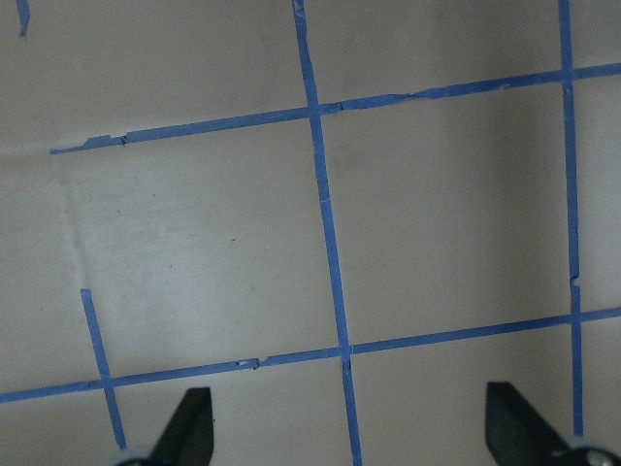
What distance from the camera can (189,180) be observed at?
0.431 metres

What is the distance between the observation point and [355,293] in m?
0.454

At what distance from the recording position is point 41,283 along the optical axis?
0.446 meters

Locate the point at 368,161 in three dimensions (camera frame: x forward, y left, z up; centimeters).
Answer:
(43.0, -5.3, 6.8)

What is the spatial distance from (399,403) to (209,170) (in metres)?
0.309

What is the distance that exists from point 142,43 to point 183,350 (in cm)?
29.8

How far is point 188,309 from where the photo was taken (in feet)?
1.488

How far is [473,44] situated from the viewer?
41.3 centimetres

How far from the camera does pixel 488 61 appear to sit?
0.416 meters

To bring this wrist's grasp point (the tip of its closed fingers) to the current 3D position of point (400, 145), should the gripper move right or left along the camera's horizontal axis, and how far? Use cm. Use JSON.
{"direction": "right", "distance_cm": 7.1}

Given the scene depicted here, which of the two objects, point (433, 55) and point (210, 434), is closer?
point (210, 434)

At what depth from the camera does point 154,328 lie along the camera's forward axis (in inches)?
17.99

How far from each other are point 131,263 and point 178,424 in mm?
354

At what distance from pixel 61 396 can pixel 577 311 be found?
1.774ft

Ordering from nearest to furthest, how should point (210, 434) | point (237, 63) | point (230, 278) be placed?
point (210, 434) < point (237, 63) < point (230, 278)

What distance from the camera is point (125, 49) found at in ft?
1.341

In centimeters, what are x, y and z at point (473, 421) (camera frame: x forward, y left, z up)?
(48.2, -17.2, -20.2)

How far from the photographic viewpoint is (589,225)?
445 mm

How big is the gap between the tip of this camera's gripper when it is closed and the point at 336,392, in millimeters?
332

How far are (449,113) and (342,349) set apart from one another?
255 millimetres

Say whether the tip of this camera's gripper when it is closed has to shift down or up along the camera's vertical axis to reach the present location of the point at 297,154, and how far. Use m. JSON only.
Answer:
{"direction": "up", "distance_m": 0.132}

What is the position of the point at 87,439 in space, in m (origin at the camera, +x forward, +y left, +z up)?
(0.478, 0.239, -0.220)

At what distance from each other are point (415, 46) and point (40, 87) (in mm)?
347

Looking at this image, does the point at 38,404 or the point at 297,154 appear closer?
the point at 297,154

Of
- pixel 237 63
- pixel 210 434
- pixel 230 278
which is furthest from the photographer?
pixel 230 278

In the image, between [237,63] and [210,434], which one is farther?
[237,63]

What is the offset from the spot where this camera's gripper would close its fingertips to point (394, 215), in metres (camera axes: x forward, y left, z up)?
(0.280, -0.068, 0.075)
